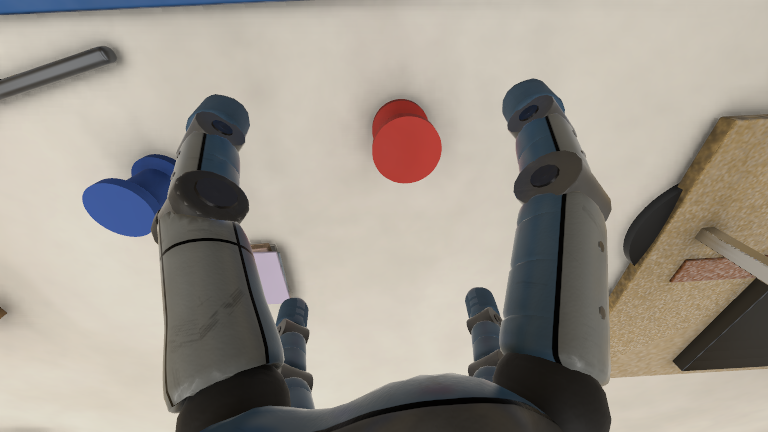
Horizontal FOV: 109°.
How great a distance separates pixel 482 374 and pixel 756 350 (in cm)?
66.4

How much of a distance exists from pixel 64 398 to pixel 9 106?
581 mm

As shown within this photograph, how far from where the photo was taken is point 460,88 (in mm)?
239

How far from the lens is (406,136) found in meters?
0.199

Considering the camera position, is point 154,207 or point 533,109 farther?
point 154,207

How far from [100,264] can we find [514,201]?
1.629ft

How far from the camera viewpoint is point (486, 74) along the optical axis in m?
0.234

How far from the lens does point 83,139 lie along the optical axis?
25.1cm

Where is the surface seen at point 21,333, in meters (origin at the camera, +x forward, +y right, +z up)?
(0.401, -0.530, -0.172)

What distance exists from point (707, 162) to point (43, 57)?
1.942 feet

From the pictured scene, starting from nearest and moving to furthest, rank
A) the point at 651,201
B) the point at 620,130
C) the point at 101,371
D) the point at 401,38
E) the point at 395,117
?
the point at 395,117
the point at 401,38
the point at 620,130
the point at 651,201
the point at 101,371

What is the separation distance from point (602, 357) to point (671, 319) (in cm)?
55.8

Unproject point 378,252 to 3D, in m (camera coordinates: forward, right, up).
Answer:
(0.340, -0.007, -0.045)

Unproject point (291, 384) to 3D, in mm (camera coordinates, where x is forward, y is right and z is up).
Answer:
(101, -34, -62)

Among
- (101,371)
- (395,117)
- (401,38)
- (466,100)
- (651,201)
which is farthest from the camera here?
(101,371)

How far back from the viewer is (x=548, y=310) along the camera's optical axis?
0.044 meters

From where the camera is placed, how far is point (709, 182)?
0.922ft

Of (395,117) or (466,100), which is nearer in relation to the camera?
(395,117)

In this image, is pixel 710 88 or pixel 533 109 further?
pixel 710 88

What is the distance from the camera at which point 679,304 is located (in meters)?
0.392

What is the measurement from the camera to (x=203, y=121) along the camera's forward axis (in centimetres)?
7.5

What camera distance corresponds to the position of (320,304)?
39.0cm

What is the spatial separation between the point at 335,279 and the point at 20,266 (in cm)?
37.7
